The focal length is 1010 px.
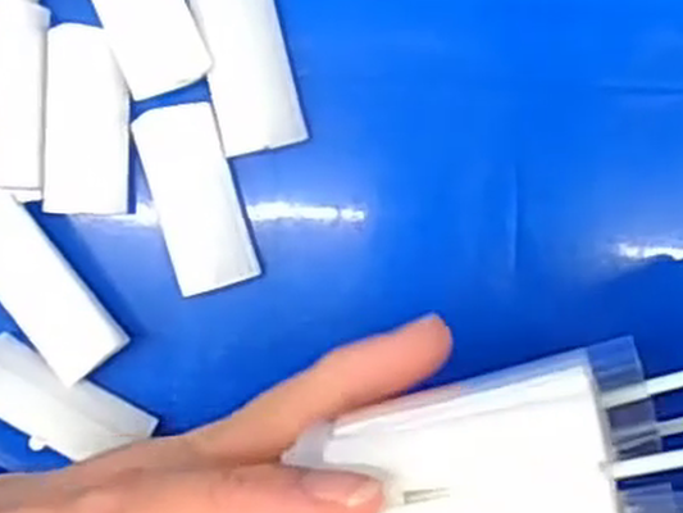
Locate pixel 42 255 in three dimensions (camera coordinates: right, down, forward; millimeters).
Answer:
(-74, 0, 258)

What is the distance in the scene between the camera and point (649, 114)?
0.842ft

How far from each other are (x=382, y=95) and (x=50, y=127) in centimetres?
8.3

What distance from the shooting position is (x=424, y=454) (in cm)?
16.7

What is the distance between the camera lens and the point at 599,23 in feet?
0.839

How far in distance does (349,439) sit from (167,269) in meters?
0.103

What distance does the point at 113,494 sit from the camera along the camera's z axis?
16.6 cm

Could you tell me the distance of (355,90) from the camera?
259mm

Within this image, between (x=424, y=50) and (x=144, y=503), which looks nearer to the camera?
(x=144, y=503)

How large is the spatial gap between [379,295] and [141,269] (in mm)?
61

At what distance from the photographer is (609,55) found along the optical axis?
256 mm

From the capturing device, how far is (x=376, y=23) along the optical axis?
0.846ft

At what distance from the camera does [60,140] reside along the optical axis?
257 millimetres

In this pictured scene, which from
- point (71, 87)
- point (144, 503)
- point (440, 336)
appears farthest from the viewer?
point (71, 87)

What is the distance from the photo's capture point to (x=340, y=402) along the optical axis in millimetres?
187

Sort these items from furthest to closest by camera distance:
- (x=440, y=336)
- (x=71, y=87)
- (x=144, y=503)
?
(x=71, y=87) > (x=440, y=336) > (x=144, y=503)

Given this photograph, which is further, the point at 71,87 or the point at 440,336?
the point at 71,87

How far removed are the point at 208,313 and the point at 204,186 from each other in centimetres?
3.3

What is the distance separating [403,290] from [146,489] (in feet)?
0.369

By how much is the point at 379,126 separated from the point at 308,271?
1.64 inches

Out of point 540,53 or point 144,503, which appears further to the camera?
point 540,53

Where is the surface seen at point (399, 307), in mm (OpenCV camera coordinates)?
(15, 13, 263)

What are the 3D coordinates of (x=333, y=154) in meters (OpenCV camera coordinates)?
(-0.002, -0.026, 0.260)
